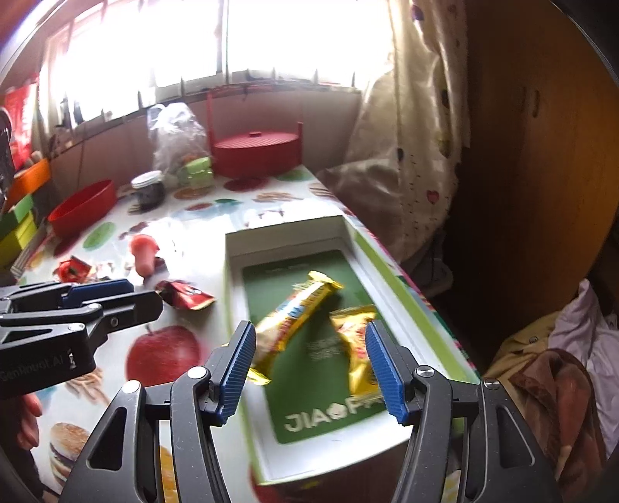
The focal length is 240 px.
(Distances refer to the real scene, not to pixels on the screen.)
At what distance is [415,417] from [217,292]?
0.217 m

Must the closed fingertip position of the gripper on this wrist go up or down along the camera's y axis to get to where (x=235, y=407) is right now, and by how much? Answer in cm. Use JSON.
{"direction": "down", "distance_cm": 1.9}

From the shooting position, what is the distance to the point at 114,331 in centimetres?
8.9

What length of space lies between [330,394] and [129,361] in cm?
18.4

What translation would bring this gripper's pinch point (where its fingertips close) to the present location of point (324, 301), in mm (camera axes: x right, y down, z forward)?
(14, -1, 95)

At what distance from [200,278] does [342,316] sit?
0.161 metres

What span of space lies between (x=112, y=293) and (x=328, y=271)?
20.7 cm

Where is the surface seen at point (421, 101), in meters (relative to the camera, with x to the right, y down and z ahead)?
(0.312, -0.444, 0.489)

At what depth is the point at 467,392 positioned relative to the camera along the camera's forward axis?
63mm

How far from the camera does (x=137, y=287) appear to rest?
0.233 metres

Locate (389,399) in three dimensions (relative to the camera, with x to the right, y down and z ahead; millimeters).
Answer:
(30, 50, 74)

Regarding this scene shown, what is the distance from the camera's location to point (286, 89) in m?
0.579

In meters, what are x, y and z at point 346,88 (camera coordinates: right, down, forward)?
(0.126, -0.581, 0.630)

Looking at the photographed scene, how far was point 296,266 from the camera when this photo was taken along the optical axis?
0.263 m

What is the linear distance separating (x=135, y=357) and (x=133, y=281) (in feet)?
0.378

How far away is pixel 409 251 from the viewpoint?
59.3cm

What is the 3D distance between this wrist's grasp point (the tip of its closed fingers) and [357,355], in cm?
5.7

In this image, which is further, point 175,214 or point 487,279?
point 487,279

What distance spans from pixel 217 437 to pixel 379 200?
0.635 metres

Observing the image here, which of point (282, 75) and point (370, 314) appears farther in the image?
point (282, 75)

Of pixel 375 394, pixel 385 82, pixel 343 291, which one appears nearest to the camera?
pixel 375 394

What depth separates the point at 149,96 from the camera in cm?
45.8

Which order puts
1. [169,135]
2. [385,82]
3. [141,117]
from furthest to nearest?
[385,82] > [141,117] > [169,135]

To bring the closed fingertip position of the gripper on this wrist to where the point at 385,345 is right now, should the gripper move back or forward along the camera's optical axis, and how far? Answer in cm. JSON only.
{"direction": "back", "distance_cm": 3.8}

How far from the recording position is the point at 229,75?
506mm

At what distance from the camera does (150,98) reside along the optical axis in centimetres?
46.2

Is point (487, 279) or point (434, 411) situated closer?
point (434, 411)
